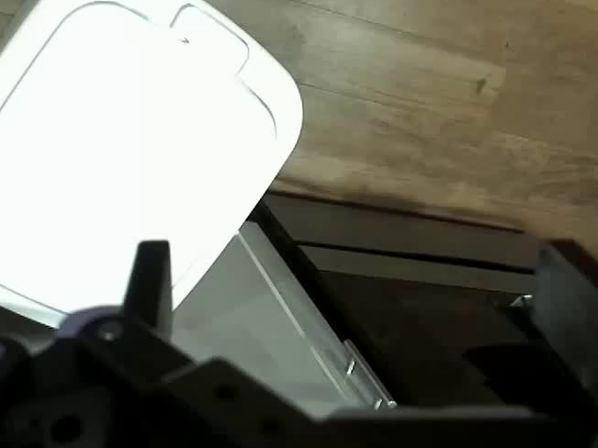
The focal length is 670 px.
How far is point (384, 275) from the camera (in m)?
1.195
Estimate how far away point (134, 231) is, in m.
0.736
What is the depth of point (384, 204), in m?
1.532
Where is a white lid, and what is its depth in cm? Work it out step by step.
Pixel: (118, 142)
Edge pixels: (9, 308), (207, 5)
Span in pixels = sqrt((207 - 9)**2 + (308 - 5)**2) = 362 px
True span ~ 38.1 cm
Depth = focal length * true span / span in pixels = 670 * 38.1 / 362 = 70.5 cm
